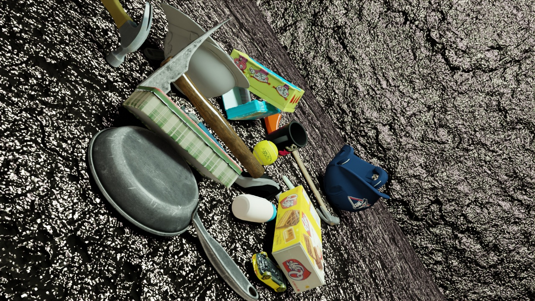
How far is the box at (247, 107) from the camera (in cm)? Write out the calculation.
Edge pixels: (225, 110), (280, 110)
True size ≈ 15.7 cm
Size in the image = 280 - 225 = 55 px
Focal length ≈ 380 px
Depth = focal length × true size / size in the image = 380 × 15.7 / 55 = 108.5 cm
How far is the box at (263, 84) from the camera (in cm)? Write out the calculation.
Edge pixels: (230, 56), (299, 99)
True size ≈ 23.5 cm
Size in the image = √((299 - 230)² + (99 - 56)²) = 81 px
Depth = focal length × true size / size in the image = 380 × 23.5 / 81 = 110.2 cm
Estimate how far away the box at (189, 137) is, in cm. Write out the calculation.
Edge pixels: (134, 91), (236, 179)
True size ≈ 22.4 cm
Size in the image = √((236 - 134)² + (179 - 91)²) = 135 px
Depth = focal length × true size / size in the image = 380 × 22.4 / 135 = 63.1 cm
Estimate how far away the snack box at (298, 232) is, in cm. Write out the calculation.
Edge pixels: (293, 187), (300, 292)
True size ≈ 22.5 cm
Size in the image = √((300 - 293)² + (292 - 187)²) = 105 px
Depth = focal length × true size / size in the image = 380 × 22.5 / 105 = 81.4 cm
